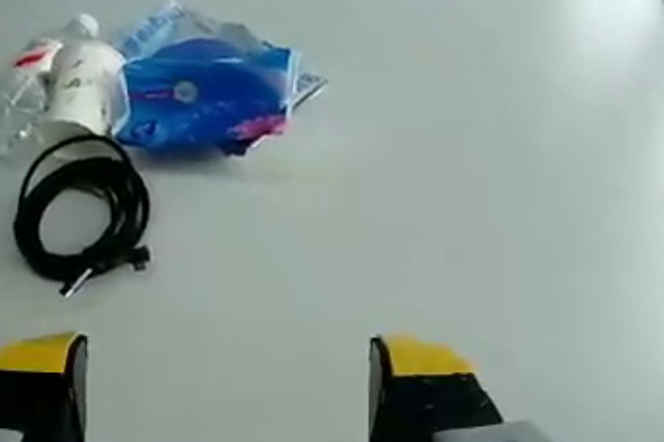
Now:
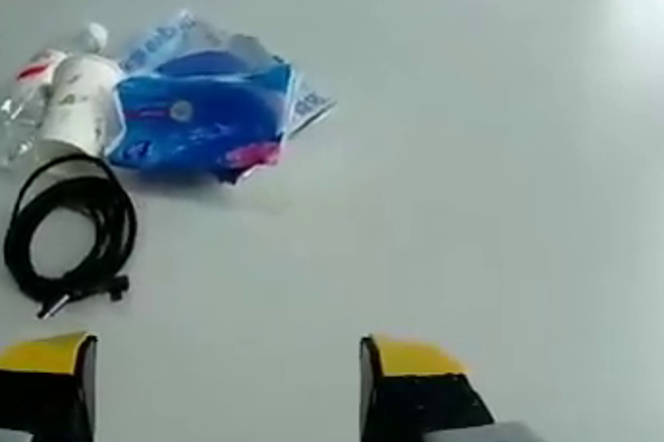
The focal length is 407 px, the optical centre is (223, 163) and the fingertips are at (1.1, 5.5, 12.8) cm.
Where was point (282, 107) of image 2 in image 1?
[284, 82]
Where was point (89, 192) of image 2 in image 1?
[99, 172]
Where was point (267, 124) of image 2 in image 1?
[270, 100]
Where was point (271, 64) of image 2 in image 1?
[262, 49]
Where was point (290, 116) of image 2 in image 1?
[292, 91]
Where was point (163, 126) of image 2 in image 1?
[168, 106]
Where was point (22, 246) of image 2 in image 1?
[31, 227]
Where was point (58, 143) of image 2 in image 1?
[67, 124]
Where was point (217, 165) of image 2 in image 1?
[225, 137]
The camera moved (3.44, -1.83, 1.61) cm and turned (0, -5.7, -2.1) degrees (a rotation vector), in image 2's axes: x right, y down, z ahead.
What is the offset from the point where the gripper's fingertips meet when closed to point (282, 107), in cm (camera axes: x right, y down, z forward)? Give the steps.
Same point in image 1: (284, 82)
Lens distortion: small
With the camera's turn undone = (284, 82) rotated by (0, 5.7, 2.1) degrees = (329, 83)
Shift in x = 329 − 282 = 47 px
Pixels from centre = 329 − 223 = 106 px
Depth = (focal length × move right − pixels from centre × move ahead) / shift = (407 × 3.44 − 106 × 1.61) / 47 = (1400.08 − 170.66) / 47 = 1229.42 / 47 = 26.2 cm
Right of the camera = (x − centre x) × depth / focal length = (282 − 223) × 26.2 / 407 = 3.8 cm
Down from the camera = (y − centre y) × depth / focal length = (107 − 163) × 26.2 / 407 = -3.6 cm
Offset = (right, down, depth) − fingertips = (3.8, -3.6, 26.2) − (1.1, 5.5, 12.8) = (2.7, -9.1, 13.4) cm
Is that point where the fingertips would close? no
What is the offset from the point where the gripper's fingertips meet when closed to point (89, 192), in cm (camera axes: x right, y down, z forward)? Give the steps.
Same point in image 1: (99, 172)
Lens distortion: small
With the camera's turn undone = (99, 172) rotated by (0, 5.7, 2.1) degrees = (142, 168)
Shift in x = 142 − 89 = 53 px
Pixels from centre = 142 − 223 = -81 px
Depth = (focal length × move right − pixels from centre × move ahead) / shift = (407 × 3.44 − (-81) × 1.61) / 53 = (1400.08 − (-130.41)) / 53 = 1530.49 / 53 = 28.9 cm
Right of the camera ≈ -9.9 cm
Down from the camera ≈ 2.1 cm
Offset = (right, down, depth) − fingertips = (-9.9, 2.1, 28.9) − (1.1, 5.5, 12.8) = (-11.0, -3.4, 16.1) cm
Is that point where the fingertips would close? no
